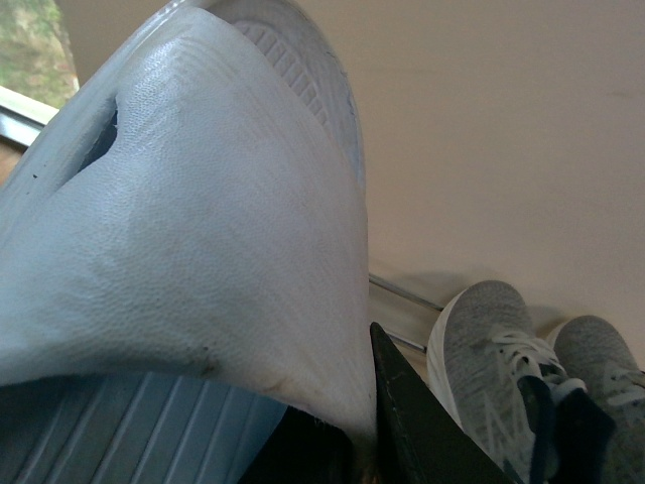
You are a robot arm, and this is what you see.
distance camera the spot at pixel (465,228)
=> Maybe 0.379 m.
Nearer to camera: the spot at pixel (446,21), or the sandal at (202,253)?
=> The sandal at (202,253), I think.
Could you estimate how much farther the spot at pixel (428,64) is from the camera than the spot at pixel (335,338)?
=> 0.225 m farther.
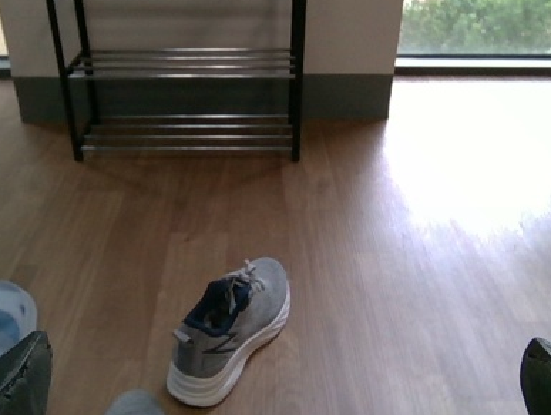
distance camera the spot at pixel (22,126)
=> Maybe 1.376 m.
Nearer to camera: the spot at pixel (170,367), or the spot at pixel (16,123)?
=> The spot at pixel (170,367), I think.
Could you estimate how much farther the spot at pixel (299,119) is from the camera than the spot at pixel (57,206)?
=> 0.271 m farther.
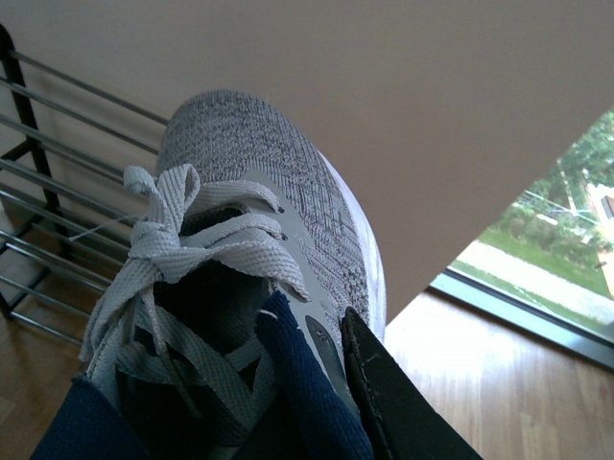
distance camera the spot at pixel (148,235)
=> Maybe 0.088 m.
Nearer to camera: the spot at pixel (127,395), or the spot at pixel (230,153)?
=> The spot at pixel (127,395), I think.
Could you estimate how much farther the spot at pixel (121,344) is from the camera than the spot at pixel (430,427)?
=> 0.028 m farther.
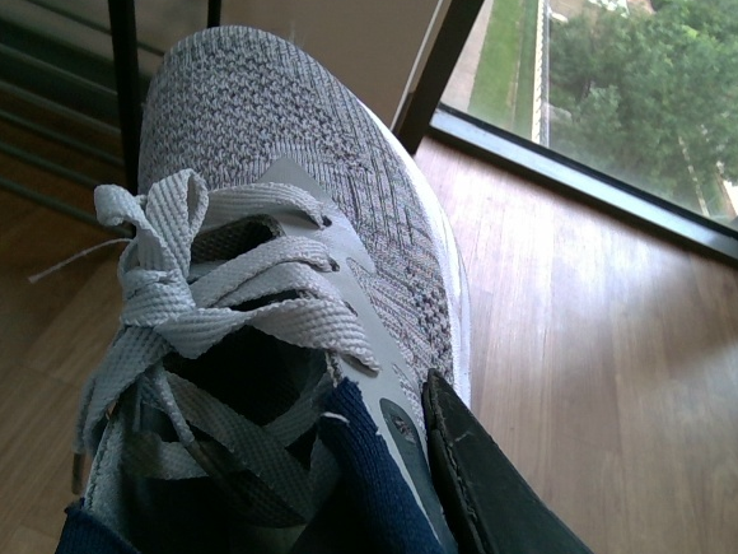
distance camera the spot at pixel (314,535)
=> Maybe 0.058 m.
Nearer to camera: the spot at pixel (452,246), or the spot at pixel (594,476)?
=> The spot at pixel (452,246), I think.
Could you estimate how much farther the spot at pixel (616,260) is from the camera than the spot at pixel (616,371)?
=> 0.191 m farther.
